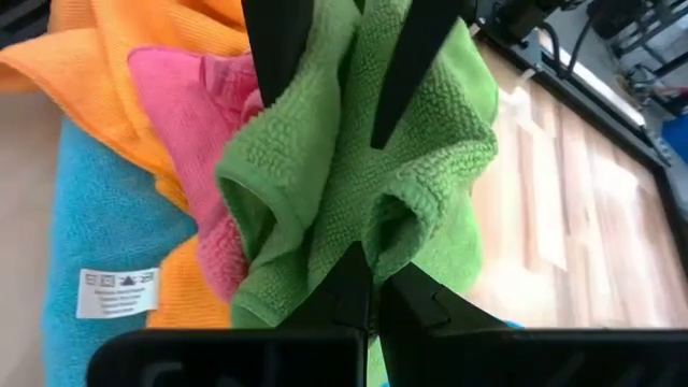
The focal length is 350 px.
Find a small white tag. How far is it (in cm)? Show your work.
Location: (118, 294)
Edges: (117, 272), (117, 316)
Apparent size = 316 − 272 = 44 px
True size ≈ 1.9 cm
Distance from the camera = focal length × true size / apparent size = 350 × 1.9 / 44 = 15.1 cm
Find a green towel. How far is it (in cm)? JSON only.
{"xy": [273, 166], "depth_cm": 8.6}
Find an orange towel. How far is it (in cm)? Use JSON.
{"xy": [70, 63], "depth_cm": 17.3}
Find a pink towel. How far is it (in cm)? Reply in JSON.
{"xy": [199, 96], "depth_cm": 17.9}
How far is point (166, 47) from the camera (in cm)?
18.7
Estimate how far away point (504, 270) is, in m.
0.311
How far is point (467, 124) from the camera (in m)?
0.091
